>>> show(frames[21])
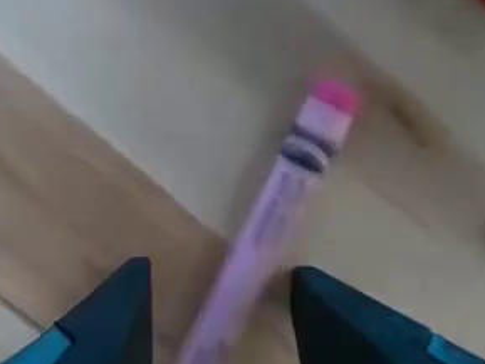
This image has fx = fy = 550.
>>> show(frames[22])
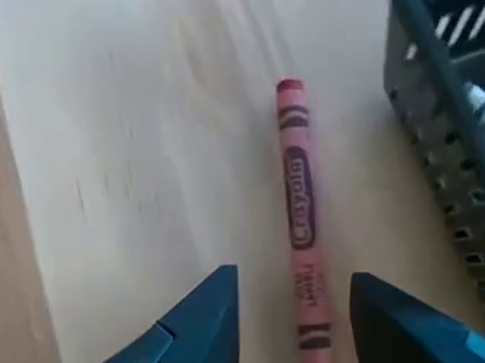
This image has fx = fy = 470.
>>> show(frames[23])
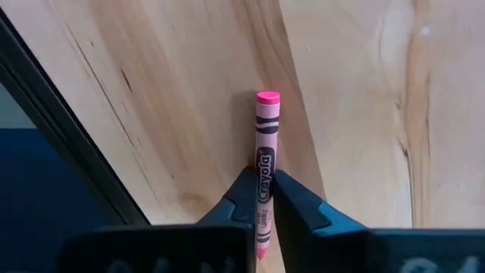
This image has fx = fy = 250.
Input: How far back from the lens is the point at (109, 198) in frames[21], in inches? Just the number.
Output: 4.2
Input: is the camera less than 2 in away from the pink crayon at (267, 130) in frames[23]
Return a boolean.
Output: False
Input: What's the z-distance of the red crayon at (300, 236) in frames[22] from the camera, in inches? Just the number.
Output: 5.2
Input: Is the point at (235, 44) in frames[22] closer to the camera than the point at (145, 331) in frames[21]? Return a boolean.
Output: False
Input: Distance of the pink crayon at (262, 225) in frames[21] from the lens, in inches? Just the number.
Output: 4.2
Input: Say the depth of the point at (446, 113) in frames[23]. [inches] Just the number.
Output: 3.3
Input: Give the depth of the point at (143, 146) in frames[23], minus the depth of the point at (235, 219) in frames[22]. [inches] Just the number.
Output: -1.4
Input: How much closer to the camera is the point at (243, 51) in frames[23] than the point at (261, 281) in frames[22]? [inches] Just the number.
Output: 2.1
